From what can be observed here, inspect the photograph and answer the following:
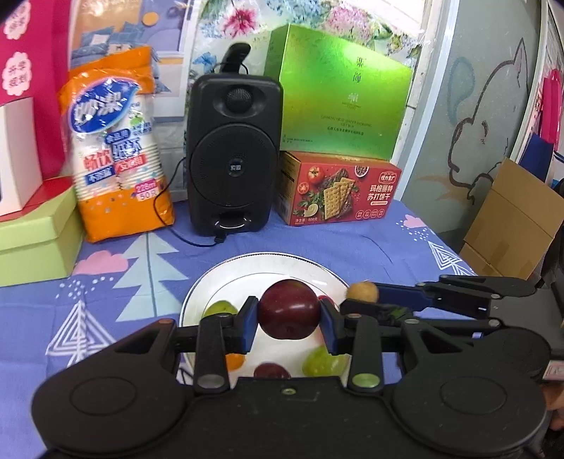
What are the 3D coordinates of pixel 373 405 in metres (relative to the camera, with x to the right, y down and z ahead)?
(0.020, 0.039, 0.051)

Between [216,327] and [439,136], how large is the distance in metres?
0.769

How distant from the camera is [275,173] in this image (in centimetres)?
35.1

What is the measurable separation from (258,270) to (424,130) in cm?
54.0

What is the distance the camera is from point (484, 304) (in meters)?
0.143

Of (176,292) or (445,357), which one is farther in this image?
(176,292)

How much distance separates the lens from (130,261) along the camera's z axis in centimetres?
30.2

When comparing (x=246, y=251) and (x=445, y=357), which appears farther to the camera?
(x=246, y=251)

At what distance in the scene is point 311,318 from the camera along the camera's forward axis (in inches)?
5.27

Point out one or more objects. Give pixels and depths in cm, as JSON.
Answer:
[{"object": "plum", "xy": [288, 308], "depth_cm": 13.2}, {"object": "plate", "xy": [197, 293], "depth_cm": 26.6}]

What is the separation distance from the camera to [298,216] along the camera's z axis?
0.414m

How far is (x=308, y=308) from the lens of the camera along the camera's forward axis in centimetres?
13.4

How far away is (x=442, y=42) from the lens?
1.314ft

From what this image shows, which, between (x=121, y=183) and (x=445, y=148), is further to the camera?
(x=445, y=148)

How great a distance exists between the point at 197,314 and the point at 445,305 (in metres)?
0.230

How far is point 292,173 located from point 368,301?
0.260 m

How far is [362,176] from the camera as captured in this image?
1.388 ft

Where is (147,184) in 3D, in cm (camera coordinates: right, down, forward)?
(-19.4, -7.8, 31.7)
